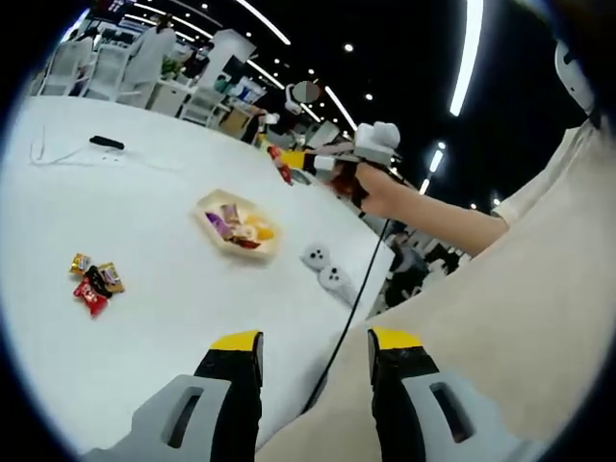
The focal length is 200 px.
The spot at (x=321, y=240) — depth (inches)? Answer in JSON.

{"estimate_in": 29.3}

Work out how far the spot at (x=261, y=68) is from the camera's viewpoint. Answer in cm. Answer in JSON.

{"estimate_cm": 394.1}

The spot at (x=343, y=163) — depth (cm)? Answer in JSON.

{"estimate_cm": 31.0}

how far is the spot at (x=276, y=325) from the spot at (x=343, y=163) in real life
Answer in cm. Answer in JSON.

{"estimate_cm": 28.4}

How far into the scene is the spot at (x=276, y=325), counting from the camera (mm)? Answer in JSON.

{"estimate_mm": 308}

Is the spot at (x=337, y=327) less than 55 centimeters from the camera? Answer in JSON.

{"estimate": true}

